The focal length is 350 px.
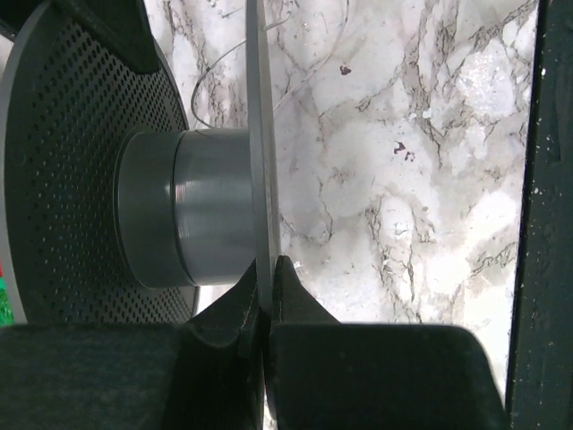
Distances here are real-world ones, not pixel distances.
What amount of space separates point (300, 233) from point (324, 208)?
0.03 metres

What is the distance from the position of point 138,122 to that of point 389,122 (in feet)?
0.67

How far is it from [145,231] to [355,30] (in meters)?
0.24

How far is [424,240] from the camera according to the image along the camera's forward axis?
28.9cm

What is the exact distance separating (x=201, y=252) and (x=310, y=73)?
0.21 m

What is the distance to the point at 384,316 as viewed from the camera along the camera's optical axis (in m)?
0.30

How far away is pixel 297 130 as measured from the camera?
308mm

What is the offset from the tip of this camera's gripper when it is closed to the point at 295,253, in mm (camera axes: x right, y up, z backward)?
(13, -12, -168)

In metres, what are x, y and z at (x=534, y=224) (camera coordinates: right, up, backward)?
(0.189, -0.004, -0.268)

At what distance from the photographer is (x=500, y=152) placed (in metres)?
0.27

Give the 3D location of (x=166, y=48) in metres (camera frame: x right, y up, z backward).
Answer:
(-0.117, 0.163, -0.333)

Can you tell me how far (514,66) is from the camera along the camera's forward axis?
263mm

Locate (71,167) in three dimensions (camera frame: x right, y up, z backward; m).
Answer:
(-0.070, 0.017, -0.112)

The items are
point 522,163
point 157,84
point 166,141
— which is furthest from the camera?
point 522,163

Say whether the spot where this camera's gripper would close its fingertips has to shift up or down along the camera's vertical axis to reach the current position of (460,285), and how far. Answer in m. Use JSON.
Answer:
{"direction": "down", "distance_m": 0.035}

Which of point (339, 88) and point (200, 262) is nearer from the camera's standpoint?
point (200, 262)

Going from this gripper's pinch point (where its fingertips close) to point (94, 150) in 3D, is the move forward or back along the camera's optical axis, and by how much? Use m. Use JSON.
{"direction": "back", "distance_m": 0.026}

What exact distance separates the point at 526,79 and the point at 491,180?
0.259 feet

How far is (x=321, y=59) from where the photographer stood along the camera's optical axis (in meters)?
0.30

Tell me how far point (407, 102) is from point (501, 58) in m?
0.07

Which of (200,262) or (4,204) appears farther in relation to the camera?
(200,262)

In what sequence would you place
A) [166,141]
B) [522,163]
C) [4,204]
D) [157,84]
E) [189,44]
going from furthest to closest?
1. [189,44]
2. [522,163]
3. [157,84]
4. [166,141]
5. [4,204]

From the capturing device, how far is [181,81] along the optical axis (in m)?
0.33

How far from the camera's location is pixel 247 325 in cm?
7.8

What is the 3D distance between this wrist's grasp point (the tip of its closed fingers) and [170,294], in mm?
74

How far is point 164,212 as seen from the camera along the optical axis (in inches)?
5.74

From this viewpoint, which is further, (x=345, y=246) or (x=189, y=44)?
(x=189, y=44)
